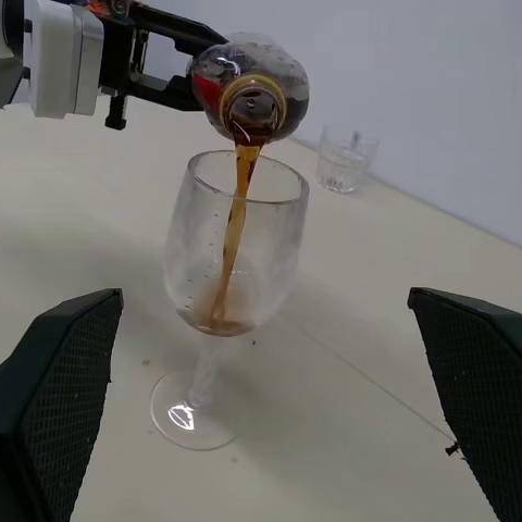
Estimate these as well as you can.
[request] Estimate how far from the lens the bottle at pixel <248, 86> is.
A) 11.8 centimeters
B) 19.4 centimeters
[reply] B
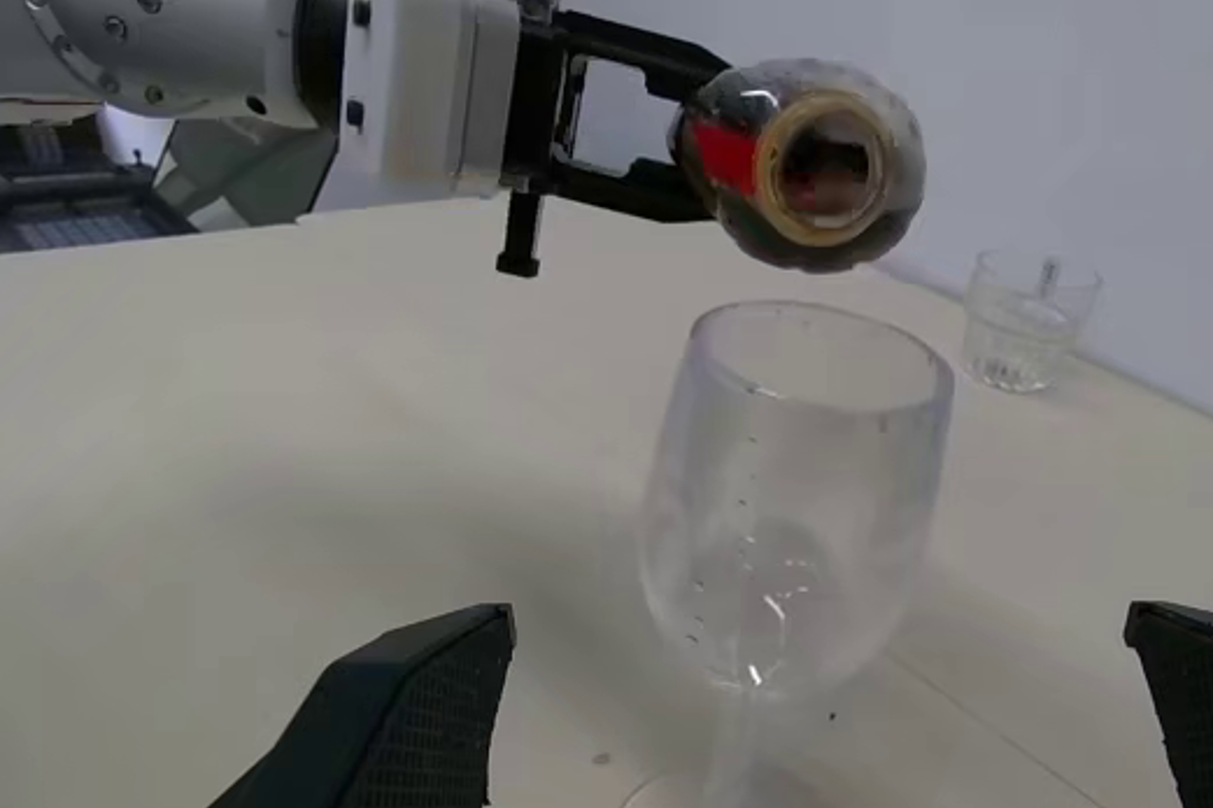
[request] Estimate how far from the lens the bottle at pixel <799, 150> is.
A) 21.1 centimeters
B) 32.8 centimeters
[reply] A
